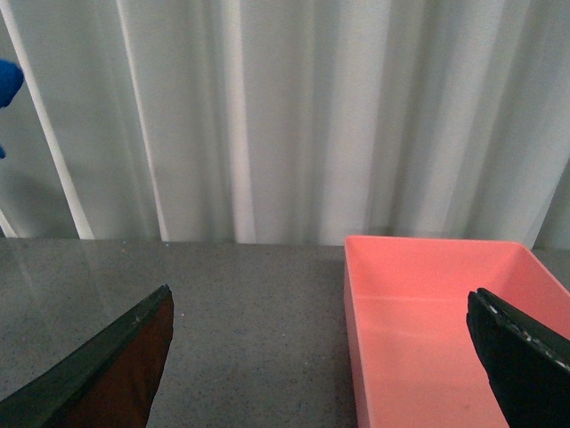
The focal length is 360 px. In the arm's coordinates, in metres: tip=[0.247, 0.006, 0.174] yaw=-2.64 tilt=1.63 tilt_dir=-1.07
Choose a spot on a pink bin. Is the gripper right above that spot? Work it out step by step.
Pink bin: at (419, 372)
Going straight down, the gripper lands: below the picture
Error right in the picture: about 0.148 m
Error up in the picture: about 0.219 m
Picture right, in the arm's axes = (cos(yaw), sin(yaw)) = (cos(-2.64), sin(-2.64)) = (-0.877, -0.481)
Picture up, in the arm's axes = (-sin(yaw), cos(yaw)) = (0.481, -0.877)
Move = error right * picture right + error up * picture up = 0.148 * (-0.877, -0.481) + 0.219 * (0.481, -0.877) = (-0.024, -0.263) m
Target = tip + move = (0.247, 0.006) + (-0.024, -0.263) = (0.223, -0.257) m
Distance to move = sqrt((-0.024)^2 + (-0.263)^2) = 0.264 m
Lined up (within 0.02 m)? 0.264 >= 0.02, so no
